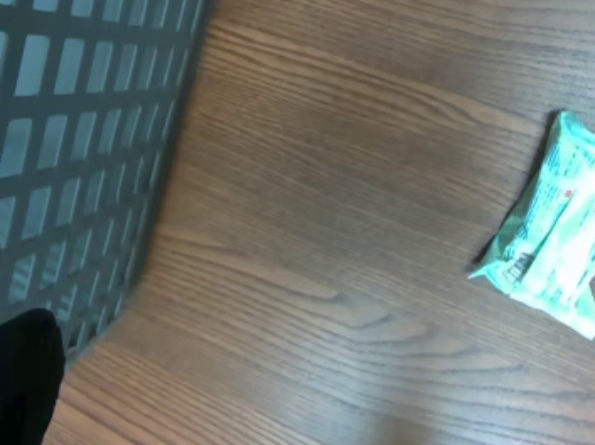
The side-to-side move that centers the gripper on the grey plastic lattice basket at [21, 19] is 4.8 in left.
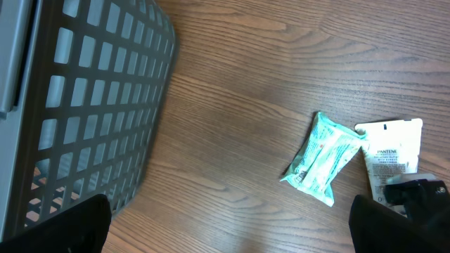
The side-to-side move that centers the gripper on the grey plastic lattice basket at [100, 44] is 4.5 in left.
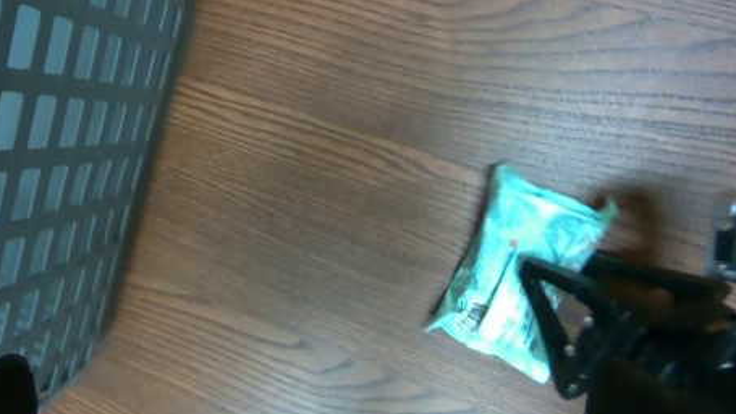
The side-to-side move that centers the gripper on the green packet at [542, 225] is 6.2 in right.
